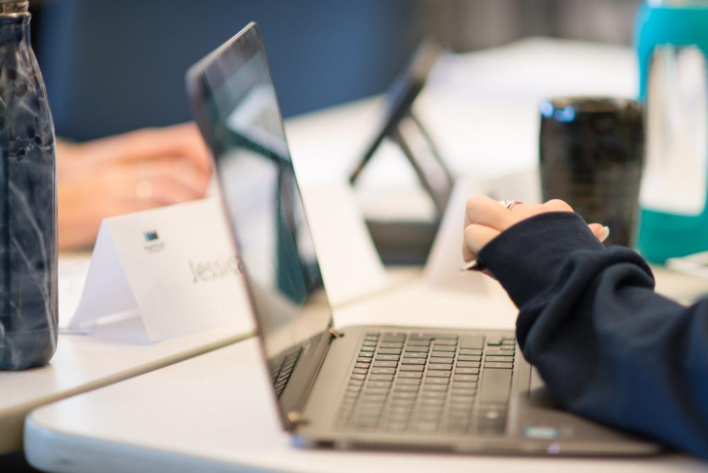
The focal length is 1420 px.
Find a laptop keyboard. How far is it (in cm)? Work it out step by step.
Pixel: (429, 383)
Opposite edges: (346, 390), (511, 376)
Apparent size = √((511 - 346)² + (390 - 376)²) = 166 px
Physical size ≈ 11.9 cm
Distance from the camera = focal length · physical size / apparent size = 1420 · 11.9 / 166 = 101.8 cm
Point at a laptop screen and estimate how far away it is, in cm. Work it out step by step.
Pixel: (263, 207)
Opposite edges: (227, 43), (300, 397)
Apparent size = √((300 - 227)² + (397 - 43)²) = 361 px
Physical size ≈ 25.5 cm
Distance from the camera = focal length · physical size / apparent size = 1420 · 25.5 / 361 = 100.3 cm
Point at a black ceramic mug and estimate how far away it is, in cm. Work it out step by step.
Pixel: (594, 159)
Opposite edges: (574, 98), (621, 244)
Apparent size = √((621 - 574)² + (244 - 98)²) = 153 px
Physical size ≈ 14.3 cm
Distance from the camera = focal length · physical size / apparent size = 1420 · 14.3 / 153 = 132.7 cm
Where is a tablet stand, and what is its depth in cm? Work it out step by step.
Pixel: (429, 178)
Opposite edges: (406, 263), (416, 92)
Apparent size = √((416 - 406)² + (263 - 92)²) = 171 px
Physical size ≈ 18.0 cm
Distance from the camera = focal length · physical size / apparent size = 1420 · 18.0 / 171 = 149.5 cm
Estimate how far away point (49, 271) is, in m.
1.069
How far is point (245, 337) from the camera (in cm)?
119.1
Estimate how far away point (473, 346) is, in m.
1.102
